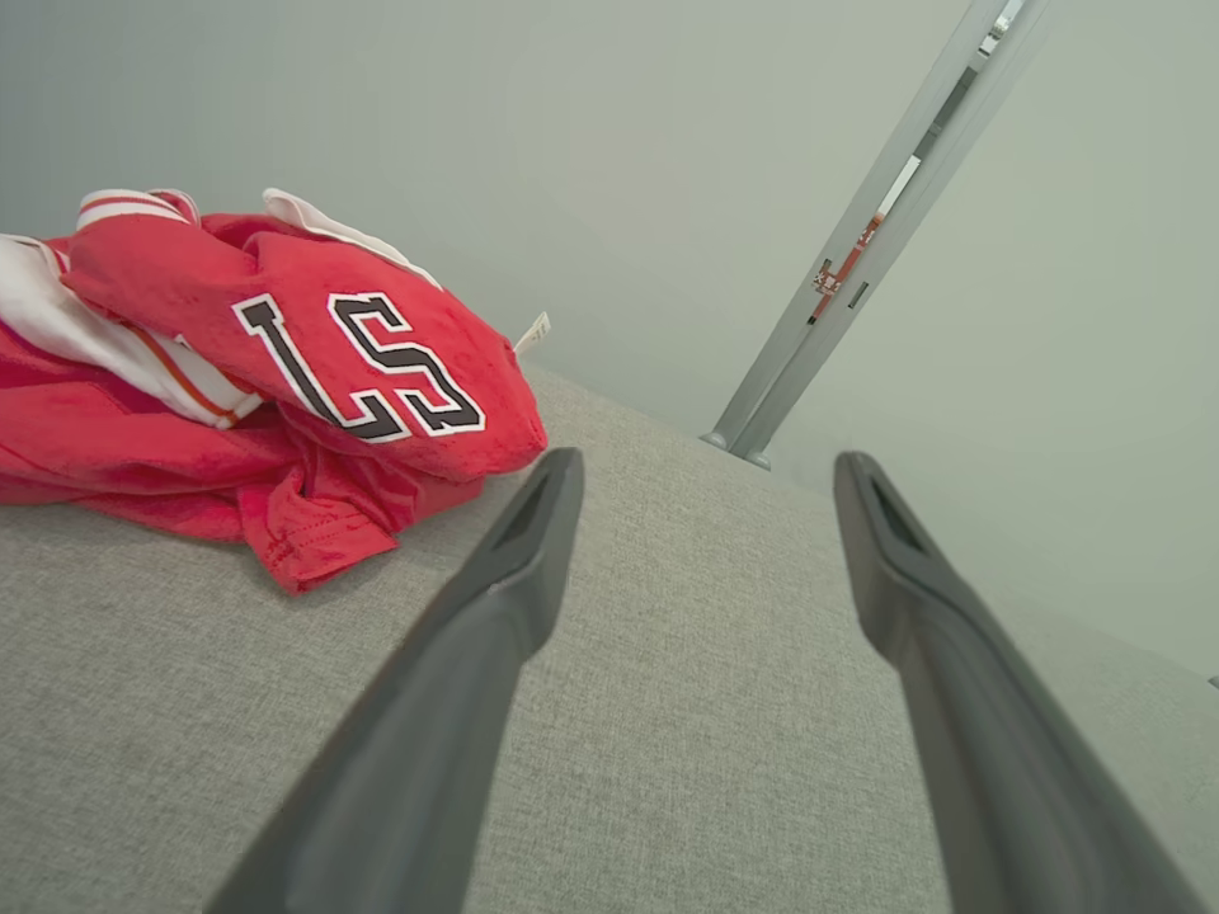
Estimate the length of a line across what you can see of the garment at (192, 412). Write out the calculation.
True size ~ 12.8 cm
Edges: (160, 528), (249, 215)
Size in pixels = sqrt((249 - 160)**2 + (528 - 215)**2) = 325 px
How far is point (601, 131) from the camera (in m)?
0.642
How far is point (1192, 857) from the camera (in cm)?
35.0
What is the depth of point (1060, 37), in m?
0.599
